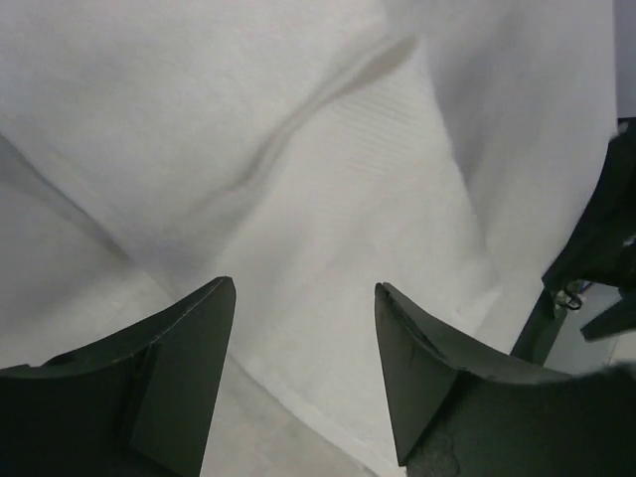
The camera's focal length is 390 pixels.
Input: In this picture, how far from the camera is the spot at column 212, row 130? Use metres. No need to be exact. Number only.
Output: 0.19
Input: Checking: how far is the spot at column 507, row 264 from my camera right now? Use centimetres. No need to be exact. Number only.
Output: 45
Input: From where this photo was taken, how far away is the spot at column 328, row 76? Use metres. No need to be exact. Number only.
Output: 0.22
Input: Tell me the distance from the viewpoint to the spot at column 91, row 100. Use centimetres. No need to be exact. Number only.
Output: 15
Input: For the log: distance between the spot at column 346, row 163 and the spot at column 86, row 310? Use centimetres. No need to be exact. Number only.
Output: 16
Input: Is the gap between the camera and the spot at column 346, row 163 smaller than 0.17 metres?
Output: no
